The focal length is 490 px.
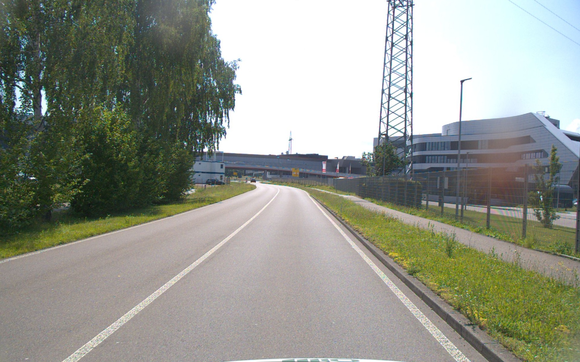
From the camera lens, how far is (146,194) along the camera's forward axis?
2287 centimetres

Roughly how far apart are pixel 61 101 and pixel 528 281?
14.7 meters

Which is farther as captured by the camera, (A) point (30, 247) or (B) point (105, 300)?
(A) point (30, 247)

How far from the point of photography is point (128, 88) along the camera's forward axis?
24976mm

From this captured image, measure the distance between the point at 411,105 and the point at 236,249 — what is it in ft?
185

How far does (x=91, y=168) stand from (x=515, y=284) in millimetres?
15823

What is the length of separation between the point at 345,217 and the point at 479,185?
483 centimetres

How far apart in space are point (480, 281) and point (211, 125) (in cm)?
3618

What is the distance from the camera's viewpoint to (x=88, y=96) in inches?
618

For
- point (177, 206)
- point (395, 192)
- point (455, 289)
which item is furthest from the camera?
point (395, 192)

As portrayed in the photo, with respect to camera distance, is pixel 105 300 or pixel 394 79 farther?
pixel 394 79

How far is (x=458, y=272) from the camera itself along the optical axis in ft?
24.6

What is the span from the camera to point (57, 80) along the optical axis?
1717cm

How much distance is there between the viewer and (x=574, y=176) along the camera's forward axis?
1065 centimetres

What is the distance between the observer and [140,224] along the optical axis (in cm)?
1650

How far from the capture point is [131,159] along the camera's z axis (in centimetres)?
2051

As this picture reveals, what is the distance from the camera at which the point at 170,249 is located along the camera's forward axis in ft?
34.4

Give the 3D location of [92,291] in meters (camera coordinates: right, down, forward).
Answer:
(-2.74, 1.47, 6.60)

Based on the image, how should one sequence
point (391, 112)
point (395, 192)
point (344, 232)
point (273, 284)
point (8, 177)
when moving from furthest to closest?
1. point (391, 112)
2. point (395, 192)
3. point (344, 232)
4. point (8, 177)
5. point (273, 284)

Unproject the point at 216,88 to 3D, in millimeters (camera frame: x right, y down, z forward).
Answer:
(-5714, -6185, 35428)

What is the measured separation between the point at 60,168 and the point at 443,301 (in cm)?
1271

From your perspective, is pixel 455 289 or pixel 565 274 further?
pixel 565 274

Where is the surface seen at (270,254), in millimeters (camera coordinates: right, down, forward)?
(-492, 1495, 9969)
